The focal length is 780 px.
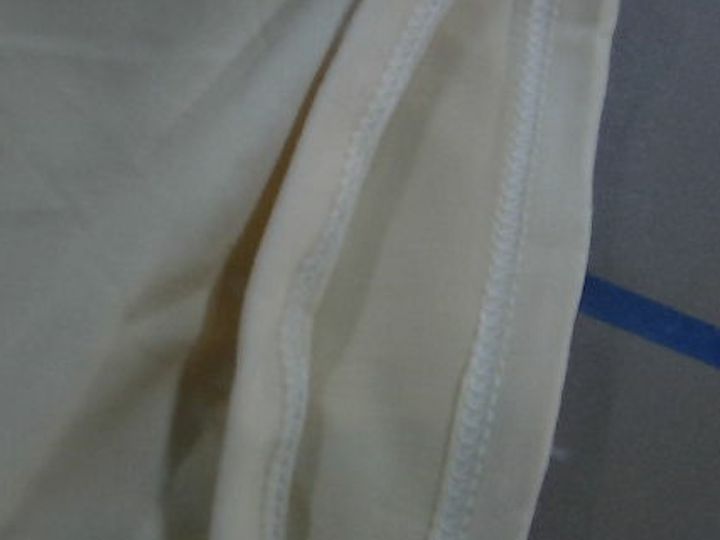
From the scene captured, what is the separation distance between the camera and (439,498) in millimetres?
161

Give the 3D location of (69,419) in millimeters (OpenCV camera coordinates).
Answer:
(-54, 28, 141)

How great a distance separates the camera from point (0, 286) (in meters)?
0.143

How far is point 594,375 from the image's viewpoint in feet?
0.607

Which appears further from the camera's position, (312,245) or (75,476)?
(312,245)

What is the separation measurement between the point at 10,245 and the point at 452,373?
0.310 ft

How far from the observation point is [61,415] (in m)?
0.140

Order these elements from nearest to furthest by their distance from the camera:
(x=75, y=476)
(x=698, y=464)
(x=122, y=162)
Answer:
(x=75, y=476) < (x=122, y=162) < (x=698, y=464)

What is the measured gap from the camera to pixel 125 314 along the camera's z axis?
0.151 metres

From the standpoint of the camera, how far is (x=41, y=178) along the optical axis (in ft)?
0.511

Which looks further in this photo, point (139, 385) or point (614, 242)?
point (614, 242)

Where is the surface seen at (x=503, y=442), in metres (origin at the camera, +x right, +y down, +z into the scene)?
(0.030, 0.037, 0.168)

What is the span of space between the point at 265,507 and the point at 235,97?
0.293 ft

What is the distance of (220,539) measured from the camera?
14.8cm

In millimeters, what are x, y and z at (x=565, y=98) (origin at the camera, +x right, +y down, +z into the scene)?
(50, -42, 195)

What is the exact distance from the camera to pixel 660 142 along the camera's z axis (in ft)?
0.676

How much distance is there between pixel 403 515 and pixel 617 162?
0.341ft

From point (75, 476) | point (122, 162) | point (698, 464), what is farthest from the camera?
point (698, 464)

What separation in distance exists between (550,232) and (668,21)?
78 mm

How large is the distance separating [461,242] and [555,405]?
0.042 metres

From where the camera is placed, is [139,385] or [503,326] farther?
[503,326]

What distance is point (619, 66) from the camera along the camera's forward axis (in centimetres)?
20.9

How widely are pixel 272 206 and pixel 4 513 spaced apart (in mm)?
80
